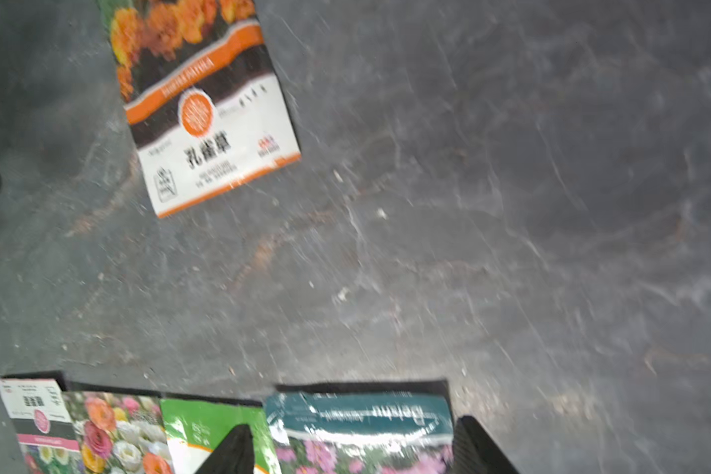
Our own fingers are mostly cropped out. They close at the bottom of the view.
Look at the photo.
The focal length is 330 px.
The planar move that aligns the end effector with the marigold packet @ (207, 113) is 84 millimeters left and 73 millimeters up.
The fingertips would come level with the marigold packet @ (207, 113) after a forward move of 145 millimeters.
